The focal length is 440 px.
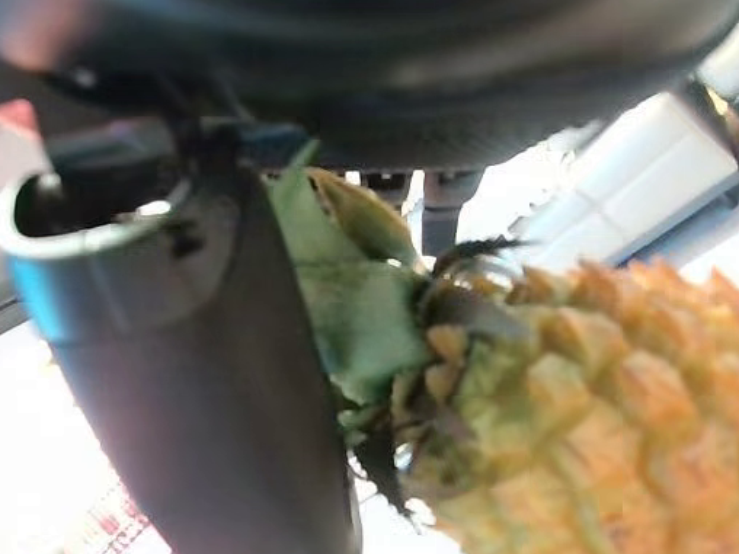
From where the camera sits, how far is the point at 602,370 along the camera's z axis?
8.7cm

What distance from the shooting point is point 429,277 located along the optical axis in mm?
93

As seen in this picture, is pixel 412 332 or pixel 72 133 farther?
pixel 412 332

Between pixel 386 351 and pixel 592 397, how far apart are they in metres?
0.040

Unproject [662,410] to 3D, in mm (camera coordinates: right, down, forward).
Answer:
(56, 26, 87)

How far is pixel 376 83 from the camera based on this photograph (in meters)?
0.049

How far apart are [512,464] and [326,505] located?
0.036 meters

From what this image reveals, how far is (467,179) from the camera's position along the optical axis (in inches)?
4.11

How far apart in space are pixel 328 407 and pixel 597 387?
5.2 centimetres

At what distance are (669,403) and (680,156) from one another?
1.209 m

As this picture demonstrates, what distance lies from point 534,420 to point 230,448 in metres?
0.056

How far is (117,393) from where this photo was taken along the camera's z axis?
0.188 ft

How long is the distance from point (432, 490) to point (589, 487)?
0.029 m

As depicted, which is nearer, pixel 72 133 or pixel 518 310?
pixel 72 133

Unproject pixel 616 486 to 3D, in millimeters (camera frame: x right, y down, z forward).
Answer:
(46, 40, 85)

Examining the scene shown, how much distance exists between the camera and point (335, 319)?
85 mm

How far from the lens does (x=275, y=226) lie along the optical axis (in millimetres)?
61

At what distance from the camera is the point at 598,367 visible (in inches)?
3.37

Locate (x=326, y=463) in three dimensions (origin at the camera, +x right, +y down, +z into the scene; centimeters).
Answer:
(-0.8, 3.3, 7.6)

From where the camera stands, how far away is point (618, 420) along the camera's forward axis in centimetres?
8.7
